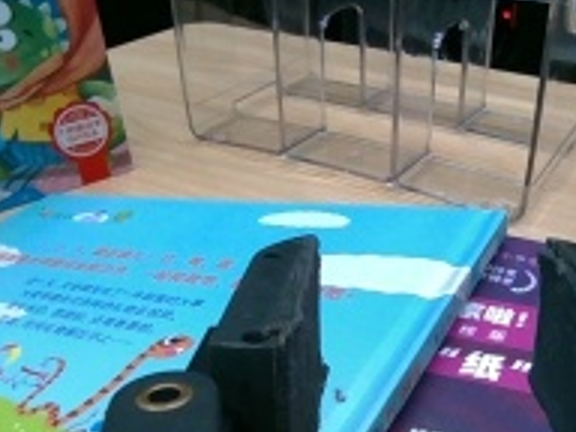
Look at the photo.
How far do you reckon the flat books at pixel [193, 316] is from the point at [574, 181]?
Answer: 26.4 centimeters
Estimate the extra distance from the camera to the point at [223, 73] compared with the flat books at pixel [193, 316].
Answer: 24.1 centimeters
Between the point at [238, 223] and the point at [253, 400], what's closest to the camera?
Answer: the point at [253, 400]
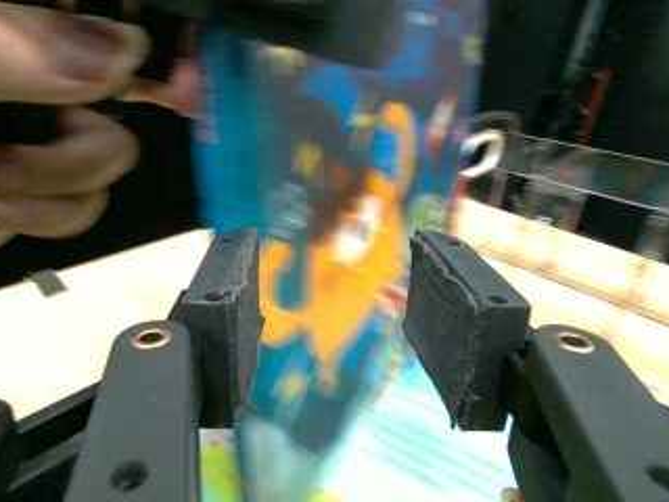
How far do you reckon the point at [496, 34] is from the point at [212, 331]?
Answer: 166.9 centimeters
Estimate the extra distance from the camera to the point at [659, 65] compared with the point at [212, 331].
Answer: 156.2 centimeters
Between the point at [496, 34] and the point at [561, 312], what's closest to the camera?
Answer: the point at [561, 312]
